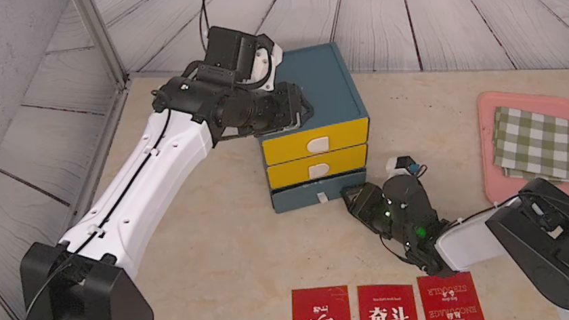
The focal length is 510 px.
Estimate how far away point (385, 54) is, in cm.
123.8
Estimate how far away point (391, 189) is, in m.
0.803
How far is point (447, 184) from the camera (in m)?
1.048
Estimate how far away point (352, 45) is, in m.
1.212
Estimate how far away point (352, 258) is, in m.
0.935
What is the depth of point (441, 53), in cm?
123.8
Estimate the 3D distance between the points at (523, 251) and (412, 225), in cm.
25.4
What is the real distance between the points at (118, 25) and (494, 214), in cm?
93.8
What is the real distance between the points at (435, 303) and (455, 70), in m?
0.591
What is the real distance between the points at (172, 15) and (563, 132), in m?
0.899
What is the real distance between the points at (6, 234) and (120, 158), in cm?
27.7
